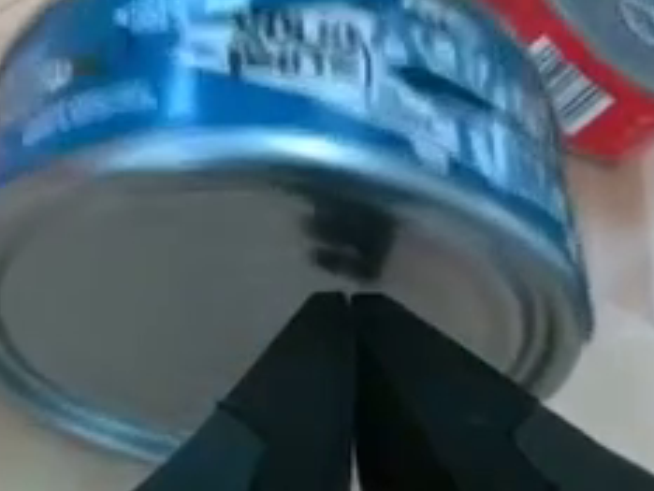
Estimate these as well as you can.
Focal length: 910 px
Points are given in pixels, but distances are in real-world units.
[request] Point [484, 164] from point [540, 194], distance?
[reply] The actual distance between point [484, 164] and point [540, 194] is close to 1.1 centimeters.
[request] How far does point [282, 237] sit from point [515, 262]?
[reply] The distance of point [515, 262] from point [282, 237] is about 2.7 centimeters.
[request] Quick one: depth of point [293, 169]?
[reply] From the lens, point [293, 169] is about 9.5 centimeters away.
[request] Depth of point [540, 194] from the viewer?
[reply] From where the picture was taken, point [540, 194] is about 11.2 centimeters away.
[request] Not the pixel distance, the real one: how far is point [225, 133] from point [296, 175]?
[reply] Between point [225, 133] and point [296, 175], the distance is 0.9 centimeters.
